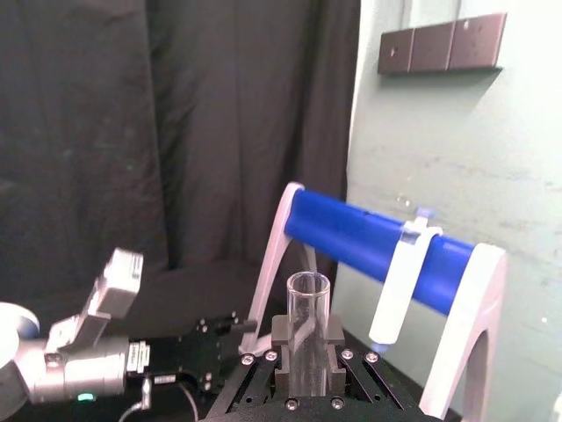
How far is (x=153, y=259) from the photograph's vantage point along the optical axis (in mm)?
775

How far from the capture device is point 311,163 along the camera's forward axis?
89.1cm

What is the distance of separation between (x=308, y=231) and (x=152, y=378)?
0.25 meters

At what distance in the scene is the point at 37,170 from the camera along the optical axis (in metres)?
0.62

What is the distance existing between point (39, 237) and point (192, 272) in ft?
1.02

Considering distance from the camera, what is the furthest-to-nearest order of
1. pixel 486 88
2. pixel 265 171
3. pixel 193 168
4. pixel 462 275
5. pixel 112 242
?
1. pixel 265 171
2. pixel 193 168
3. pixel 112 242
4. pixel 486 88
5. pixel 462 275

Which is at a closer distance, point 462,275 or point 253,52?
point 462,275

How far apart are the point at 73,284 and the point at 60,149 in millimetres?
281

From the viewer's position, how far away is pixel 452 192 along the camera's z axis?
72.3 cm

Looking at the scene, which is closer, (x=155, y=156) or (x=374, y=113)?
(x=155, y=156)

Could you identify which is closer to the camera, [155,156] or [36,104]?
[36,104]

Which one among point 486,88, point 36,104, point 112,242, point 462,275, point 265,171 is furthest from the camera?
point 265,171

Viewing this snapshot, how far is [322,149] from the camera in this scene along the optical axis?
892 mm

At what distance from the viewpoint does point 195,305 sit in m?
0.68

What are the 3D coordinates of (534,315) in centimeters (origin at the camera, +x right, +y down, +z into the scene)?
(47.0, 19.2, 63.4)

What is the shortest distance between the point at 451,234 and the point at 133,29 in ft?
2.44

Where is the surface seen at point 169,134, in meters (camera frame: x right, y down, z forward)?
(-0.233, -0.164, 0.728)

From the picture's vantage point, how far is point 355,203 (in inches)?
37.64

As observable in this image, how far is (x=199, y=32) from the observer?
68.2 centimetres

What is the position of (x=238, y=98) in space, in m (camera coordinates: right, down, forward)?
(-0.092, -0.249, 0.762)

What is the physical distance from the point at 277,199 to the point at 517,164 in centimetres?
51.3

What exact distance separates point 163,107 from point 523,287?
780 mm

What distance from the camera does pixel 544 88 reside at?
56.9cm
